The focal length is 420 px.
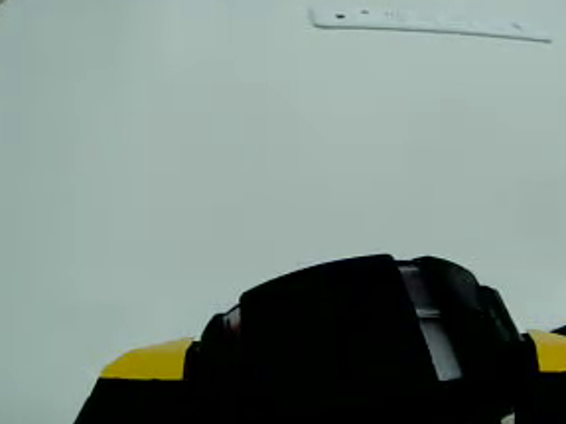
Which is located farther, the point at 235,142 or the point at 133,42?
the point at 133,42

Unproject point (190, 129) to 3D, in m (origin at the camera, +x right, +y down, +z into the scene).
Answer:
(-0.059, -0.049, 0.254)

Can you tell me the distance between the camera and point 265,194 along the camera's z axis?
218 mm

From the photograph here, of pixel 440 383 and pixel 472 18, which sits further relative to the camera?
pixel 472 18

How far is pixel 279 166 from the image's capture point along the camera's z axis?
0.232 meters

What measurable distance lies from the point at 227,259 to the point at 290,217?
3.9 centimetres

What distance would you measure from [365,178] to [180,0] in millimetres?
327

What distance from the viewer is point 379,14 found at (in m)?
0.400

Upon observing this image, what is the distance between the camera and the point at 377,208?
0.210 metres

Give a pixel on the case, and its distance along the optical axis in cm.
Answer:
[363, 397], 7.6 cm

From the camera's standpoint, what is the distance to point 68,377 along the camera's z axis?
5.73 inches

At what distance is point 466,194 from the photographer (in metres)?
0.217

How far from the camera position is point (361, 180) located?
225 millimetres

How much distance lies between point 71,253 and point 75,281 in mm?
16

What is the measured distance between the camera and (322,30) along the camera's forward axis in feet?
1.193

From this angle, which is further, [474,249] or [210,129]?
[210,129]

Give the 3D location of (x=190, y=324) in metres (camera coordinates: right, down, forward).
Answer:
(-0.039, 0.046, 0.166)

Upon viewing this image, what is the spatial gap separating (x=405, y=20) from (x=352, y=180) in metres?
0.265
